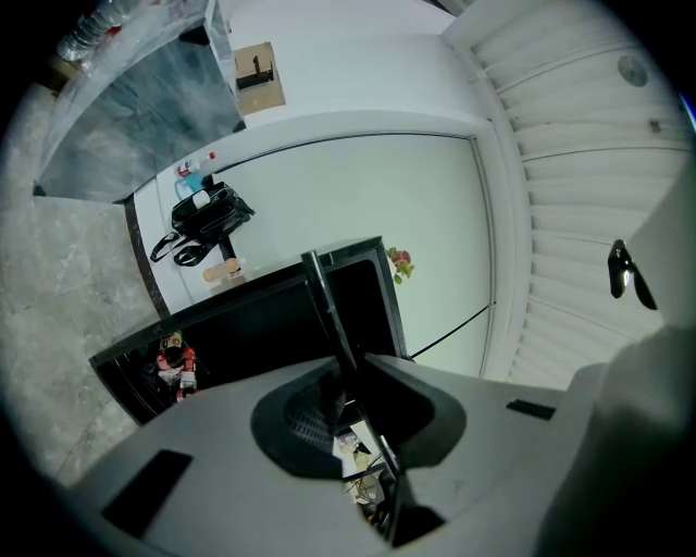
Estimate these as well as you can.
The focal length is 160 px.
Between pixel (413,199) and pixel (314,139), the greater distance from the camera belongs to pixel (413,199).
